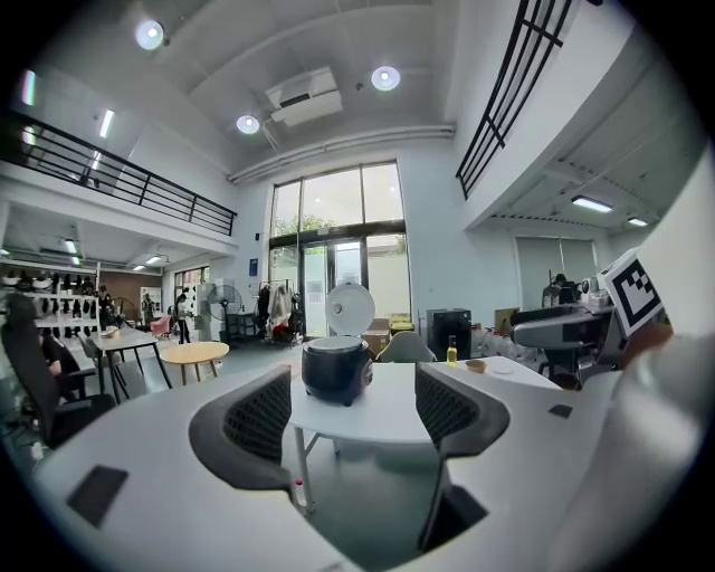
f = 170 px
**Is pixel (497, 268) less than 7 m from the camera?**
Yes

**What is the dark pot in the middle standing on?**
It is standing on a white table.

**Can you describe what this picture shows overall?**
A wide fisheye view looks out over two black gripper fingers towards a dark rounded cooker with its pale lid raised. Behind it is a tall, bright room with large windows, upper-level railings and ceiling lights. Chairs, tables, fans and hanging clothes are spread around the room.

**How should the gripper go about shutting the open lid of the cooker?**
Push the raised lid gently forward and down from behind until it closes, keeping the body steady.

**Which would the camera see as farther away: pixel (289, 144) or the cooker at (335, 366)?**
Pixel (289, 144)

